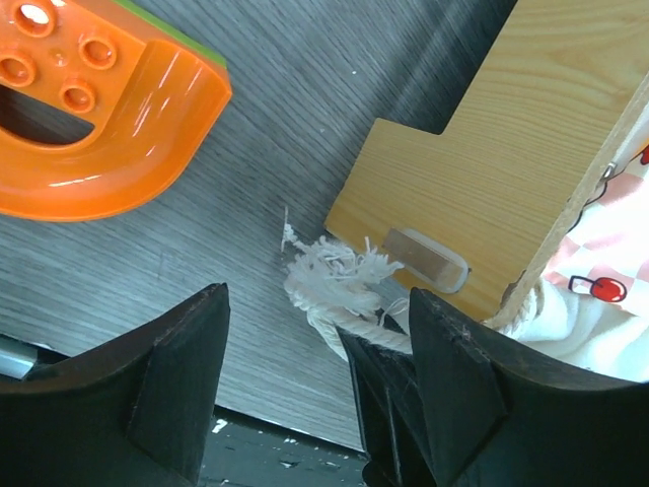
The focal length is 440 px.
Q: Which one is closer to the lens, the spot at x=234, y=317 or the spot at x=28, y=266, in this image? Answer in a sentence.
A: It looks like the spot at x=28, y=266 is nearer.
Q: What's the camera depth reading for the spot at x=462, y=143 (centimeters)? Tell me briefly.
A: 17.0 cm or so.
Q: Need depth of the spot at x=380, y=203 from the camera. In centimeters, please. Answer in a sentence.
A: I'd say 19.4 cm.
Q: I'd like to know the distance between the spot at x=380, y=203 and the spot at x=580, y=335. In centimeters, please. Answer in a sentence.
A: It's about 9.6 cm.
Q: From this vantage point, how far off is the spot at x=580, y=335 (centimeters)? Tell me briefly.
A: Approximately 17.1 cm.
Q: How far does the camera sit from the spot at x=62, y=74 (centimeters)? Tell me briefly.
A: Approximately 12.4 cm.
Q: I'd like the distance from the camera to the spot at x=608, y=341. In centimeters, please. Tell me briefly.
A: Around 17.1 cm.
Q: how far between the spot at x=62, y=74 and the spot at x=234, y=317
In centimeters, please. Answer in a sentence.
A: It's about 13.5 cm.
